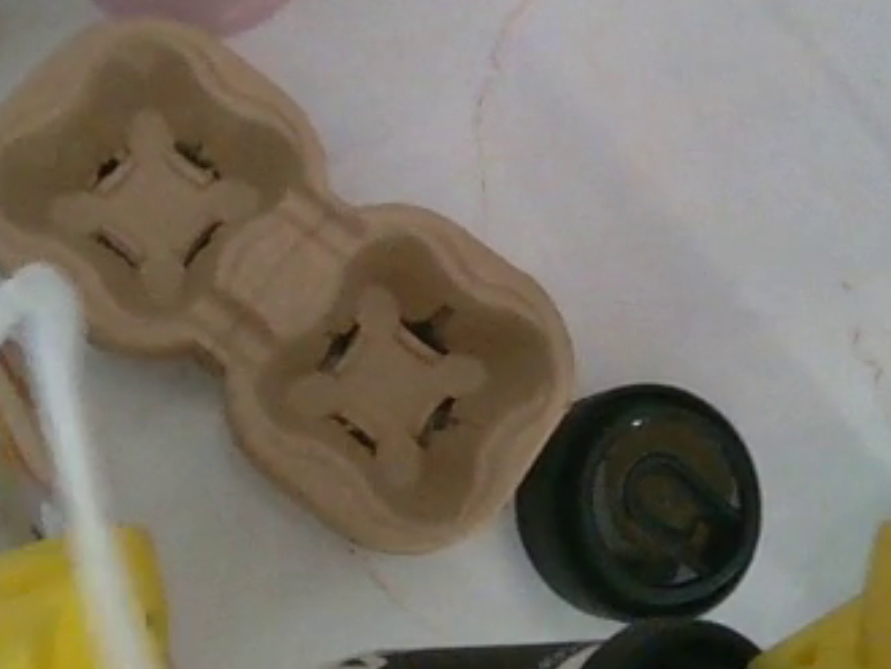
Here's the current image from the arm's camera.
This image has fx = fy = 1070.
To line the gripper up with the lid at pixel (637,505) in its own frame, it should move 1.9 inches right and 8.1 inches down.
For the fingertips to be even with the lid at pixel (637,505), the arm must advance 9.1 inches.
